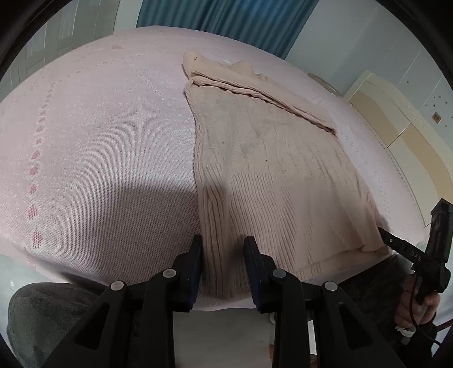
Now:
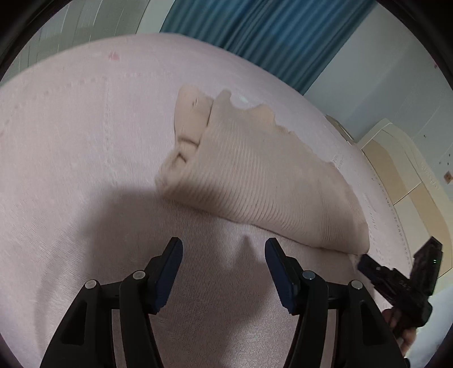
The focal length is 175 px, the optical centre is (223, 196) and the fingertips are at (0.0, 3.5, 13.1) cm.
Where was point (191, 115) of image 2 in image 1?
[195, 63]
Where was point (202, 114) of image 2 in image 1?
[204, 62]
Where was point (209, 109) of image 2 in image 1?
[206, 61]
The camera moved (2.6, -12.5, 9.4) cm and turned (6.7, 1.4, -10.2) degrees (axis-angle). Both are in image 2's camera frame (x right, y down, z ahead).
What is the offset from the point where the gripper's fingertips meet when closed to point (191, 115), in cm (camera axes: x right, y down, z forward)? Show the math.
In image 1: (195, 63)
Lens distortion: too large to triangulate
Estimated depth ≈ 18.9 cm
Right of the camera ≈ -3.8 cm
Down from the camera ≈ -9.6 cm
From the fingertips = (right, down, depth) - fingertips = (-3.8, -9.6, 18.9) - (0.0, 3.5, 13.1) = (-3.8, -13.1, 5.8) cm
Is that point where the fingertips would close? no
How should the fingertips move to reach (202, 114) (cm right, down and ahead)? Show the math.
In image 1: (204, 62)
Lens distortion: too large to triangulate
Estimated depth ≈ 19.6 cm
Right of the camera ≈ -2.5 cm
Down from the camera ≈ -10.0 cm
From the fingertips = (right, down, depth) - fingertips = (-2.5, -10.0, 19.6) - (0.0, 3.5, 13.1) = (-2.5, -13.5, 6.5) cm
Is that point where the fingertips would close? no
